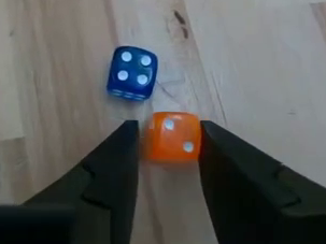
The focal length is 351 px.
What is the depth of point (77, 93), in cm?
11.3
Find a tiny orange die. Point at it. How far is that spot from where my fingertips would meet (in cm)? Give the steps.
Where the fingertips would meet: pixel (170, 134), depth ≈ 10.9 cm
Tiny orange die: pixel (173, 138), depth ≈ 10.4 cm
Ahead = object depth - fingertip depth = 10.4 - 10.9 = -0.5 cm
Right of the fingertips ≈ 0.0 cm
Down from the fingertips ≈ 0.0 cm
Distance = √(ahead² + right² + down²) = √((-0.5)² + 0.0² + 0.0²) = 0.5 cm
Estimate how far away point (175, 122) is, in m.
0.10
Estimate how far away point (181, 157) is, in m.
0.10
